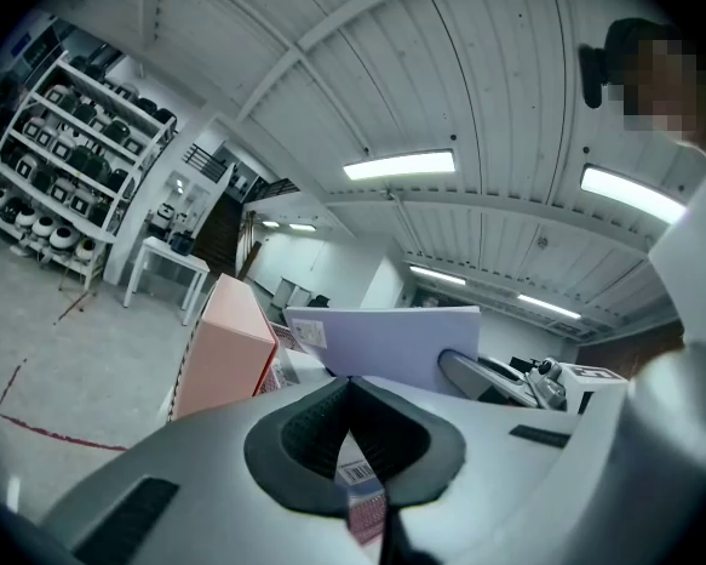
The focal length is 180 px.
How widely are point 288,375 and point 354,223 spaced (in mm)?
4053

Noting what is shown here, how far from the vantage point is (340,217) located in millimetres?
3821

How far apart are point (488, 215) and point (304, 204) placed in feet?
11.650

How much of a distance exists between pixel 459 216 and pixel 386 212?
1212mm

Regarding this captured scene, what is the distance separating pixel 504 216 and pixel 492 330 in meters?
3.427

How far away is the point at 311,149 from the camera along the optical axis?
229.2 centimetres

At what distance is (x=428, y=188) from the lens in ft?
6.927

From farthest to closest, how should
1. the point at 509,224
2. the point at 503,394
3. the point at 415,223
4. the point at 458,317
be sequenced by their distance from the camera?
the point at 415,223 → the point at 509,224 → the point at 458,317 → the point at 503,394

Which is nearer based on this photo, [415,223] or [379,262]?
[415,223]

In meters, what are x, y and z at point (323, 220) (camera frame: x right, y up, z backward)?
(-0.728, 1.583, -4.459)

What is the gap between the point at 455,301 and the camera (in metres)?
4.501

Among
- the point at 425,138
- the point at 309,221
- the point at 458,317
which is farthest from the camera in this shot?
the point at 309,221

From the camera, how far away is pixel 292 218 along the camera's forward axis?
191.26 inches

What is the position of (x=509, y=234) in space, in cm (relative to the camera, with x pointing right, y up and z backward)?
(213.5, 66.2, -204.1)

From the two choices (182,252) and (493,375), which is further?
(182,252)

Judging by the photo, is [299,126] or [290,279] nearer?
[299,126]

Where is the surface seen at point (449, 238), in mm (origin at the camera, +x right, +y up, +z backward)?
(1663, 763, -2908)

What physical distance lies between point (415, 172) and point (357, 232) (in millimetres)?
2809

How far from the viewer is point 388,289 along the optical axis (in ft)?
13.391

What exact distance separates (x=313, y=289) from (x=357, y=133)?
3.324 metres

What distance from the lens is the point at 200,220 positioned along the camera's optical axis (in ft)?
10.632

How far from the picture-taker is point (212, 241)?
431.3cm

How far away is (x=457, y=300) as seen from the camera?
4510 mm
